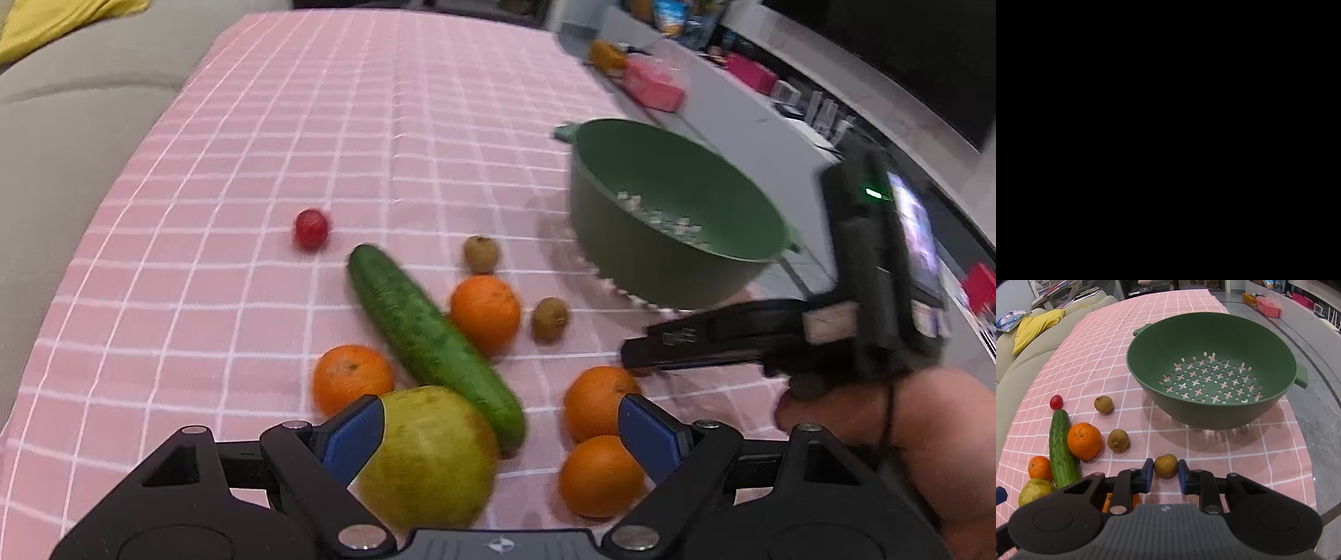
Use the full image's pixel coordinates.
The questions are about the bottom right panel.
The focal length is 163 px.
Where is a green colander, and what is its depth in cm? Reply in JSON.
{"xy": [1211, 418], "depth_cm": 13.2}
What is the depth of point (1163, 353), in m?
0.231
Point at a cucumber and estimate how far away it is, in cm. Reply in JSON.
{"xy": [1061, 443], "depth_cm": 17.9}
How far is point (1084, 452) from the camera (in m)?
0.175
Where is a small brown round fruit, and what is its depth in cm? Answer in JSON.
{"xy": [1166, 465], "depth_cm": 13.8}
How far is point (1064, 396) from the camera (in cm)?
28.4
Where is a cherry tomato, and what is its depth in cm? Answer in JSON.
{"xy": [1055, 402], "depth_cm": 25.3}
